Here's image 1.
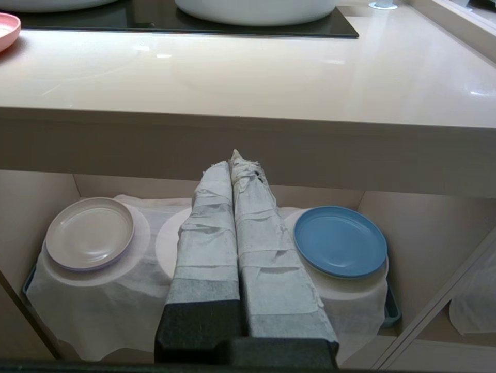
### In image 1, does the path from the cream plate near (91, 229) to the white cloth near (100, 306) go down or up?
down

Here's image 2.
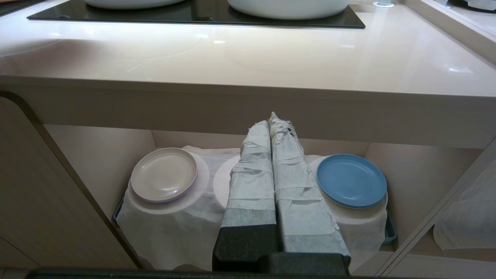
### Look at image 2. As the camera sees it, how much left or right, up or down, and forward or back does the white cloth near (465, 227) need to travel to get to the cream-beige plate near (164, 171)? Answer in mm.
left: 845, up: 140, forward: 84

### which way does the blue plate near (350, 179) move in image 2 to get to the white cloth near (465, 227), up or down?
down

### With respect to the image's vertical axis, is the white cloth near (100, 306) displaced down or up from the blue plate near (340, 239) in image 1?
down

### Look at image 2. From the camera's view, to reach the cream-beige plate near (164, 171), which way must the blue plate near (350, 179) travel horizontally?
left

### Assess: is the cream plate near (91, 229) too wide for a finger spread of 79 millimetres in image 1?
Yep

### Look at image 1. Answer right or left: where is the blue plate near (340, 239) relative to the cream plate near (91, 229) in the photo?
right

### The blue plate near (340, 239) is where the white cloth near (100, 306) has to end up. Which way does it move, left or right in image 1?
right

